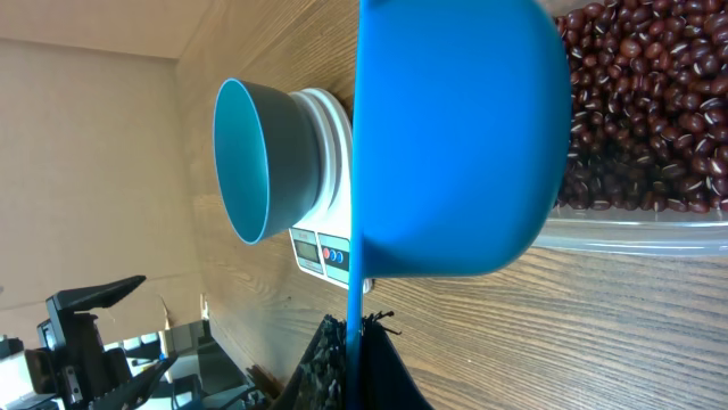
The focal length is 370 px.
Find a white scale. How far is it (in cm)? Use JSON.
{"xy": [322, 231], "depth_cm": 41.7}
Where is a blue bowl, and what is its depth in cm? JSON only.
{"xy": [264, 137], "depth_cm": 30.9}
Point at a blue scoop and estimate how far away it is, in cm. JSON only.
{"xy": [463, 90], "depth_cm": 8.4}
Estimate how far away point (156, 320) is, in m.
1.070
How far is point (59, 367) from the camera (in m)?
0.361
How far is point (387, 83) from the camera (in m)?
0.083
